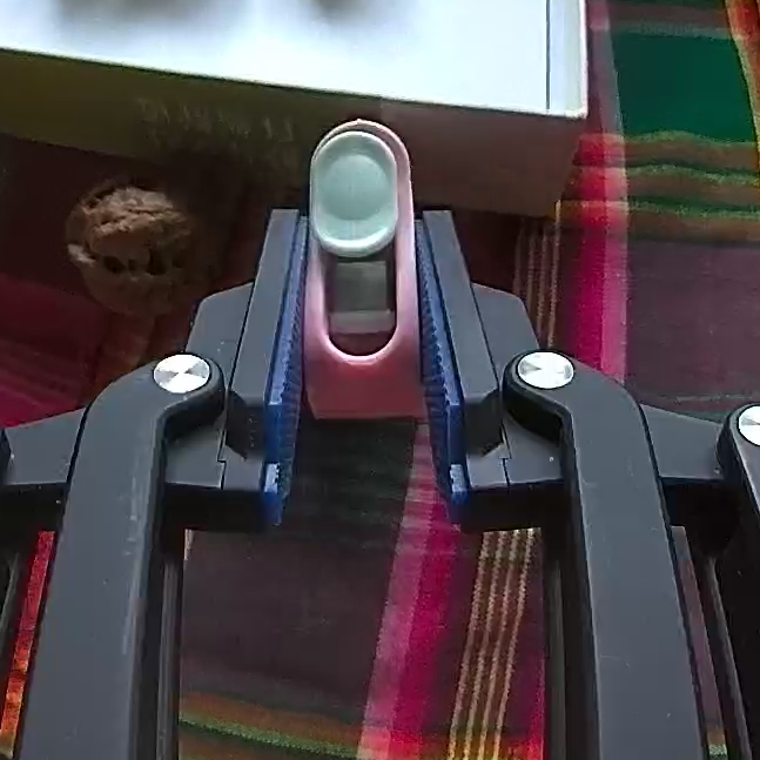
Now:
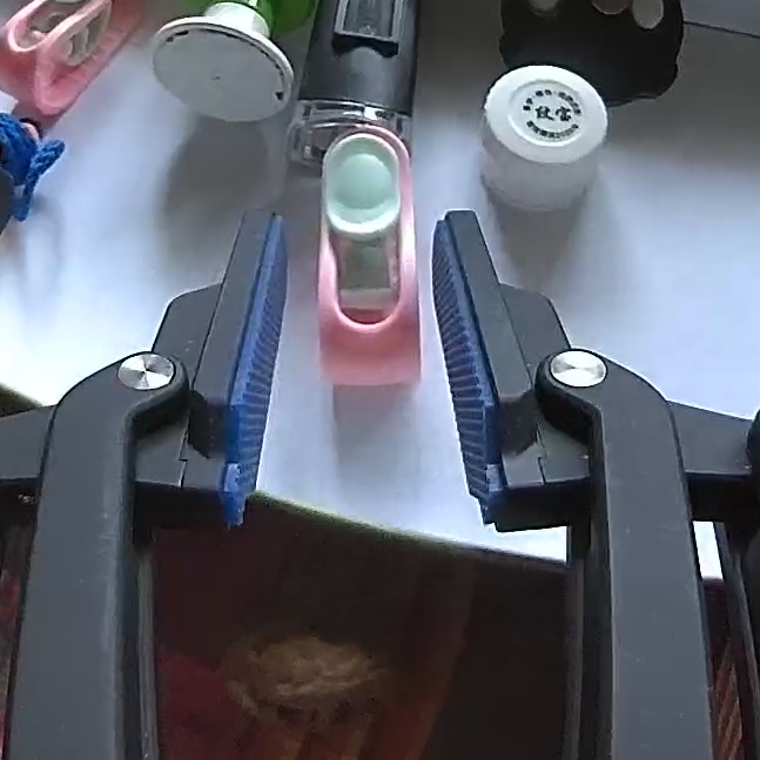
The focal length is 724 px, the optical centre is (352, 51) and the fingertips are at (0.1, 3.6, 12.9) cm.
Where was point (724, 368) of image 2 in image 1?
[482, 60]
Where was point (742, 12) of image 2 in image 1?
out of view
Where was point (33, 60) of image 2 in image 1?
out of view
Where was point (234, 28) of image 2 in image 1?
out of view
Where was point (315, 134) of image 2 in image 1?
out of view
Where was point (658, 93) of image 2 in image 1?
out of view
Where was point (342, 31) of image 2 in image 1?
out of view
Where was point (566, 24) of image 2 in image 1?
out of view
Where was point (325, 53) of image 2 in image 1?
out of view
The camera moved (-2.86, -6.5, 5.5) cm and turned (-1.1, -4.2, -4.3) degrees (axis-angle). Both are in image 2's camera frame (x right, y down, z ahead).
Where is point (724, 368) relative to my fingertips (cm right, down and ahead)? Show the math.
Same point in image 1: (482, 60)
Lens distortion: too large to triangulate
Estimated depth ~ 12.4 cm
Right of the camera ~ 7.6 cm
Down from the camera ~ 6.5 cm
Offset = (right, down, depth) - fingertips = (7.6, 6.5, 12.4) - (0.1, 3.6, 12.9) = (7.5, 2.9, -0.5) cm
Between the fingers? no
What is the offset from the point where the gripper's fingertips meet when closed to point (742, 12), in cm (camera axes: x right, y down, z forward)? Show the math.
Same point in image 1: out of view, so can't triangulate
Estimated depth ~ 17.7 cm
Right of the camera ~ 10.7 cm
Down from the camera ~ -1.1 cm
Offset = (right, down, depth) - fingertips = (10.7, -1.1, 17.7) - (0.1, 3.6, 12.9) = (10.6, -4.7, 4.8) cm
Between the fingers? no
